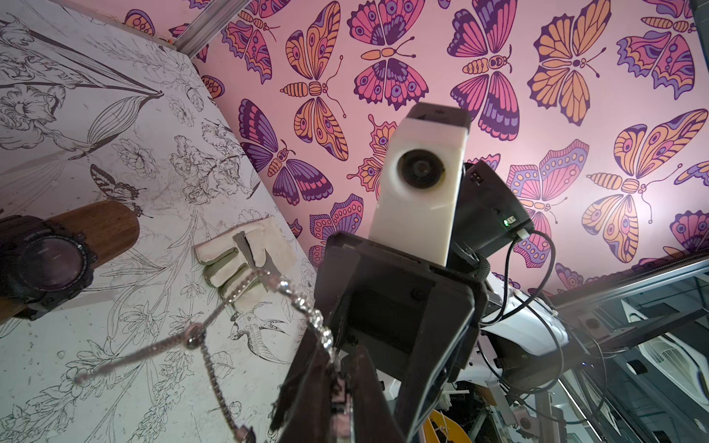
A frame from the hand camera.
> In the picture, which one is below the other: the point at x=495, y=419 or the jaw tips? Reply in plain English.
The point at x=495, y=419 appears below the jaw tips in the picture.
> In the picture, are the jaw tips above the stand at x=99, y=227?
No.
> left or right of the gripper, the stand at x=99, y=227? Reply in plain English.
Should be left.
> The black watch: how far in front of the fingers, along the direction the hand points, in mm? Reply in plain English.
Roughly 82 mm.
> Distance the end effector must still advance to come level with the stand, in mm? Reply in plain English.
Roughly 133 mm.
